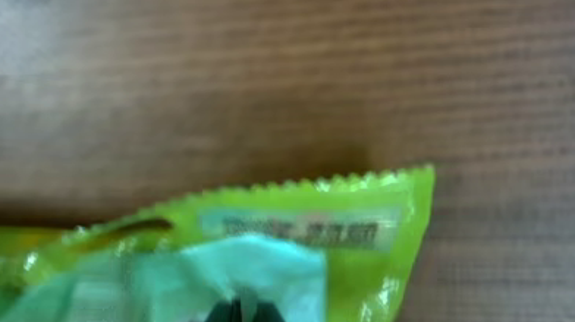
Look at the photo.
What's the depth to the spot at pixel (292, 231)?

Approximately 9.9 cm.

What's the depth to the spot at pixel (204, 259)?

Approximately 10.2 cm.

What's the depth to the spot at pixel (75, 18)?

Approximately 10.0 cm.

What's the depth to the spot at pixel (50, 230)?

Approximately 11.1 cm.

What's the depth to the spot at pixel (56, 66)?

Approximately 10.3 cm.

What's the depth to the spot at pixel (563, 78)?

Approximately 10.1 cm.

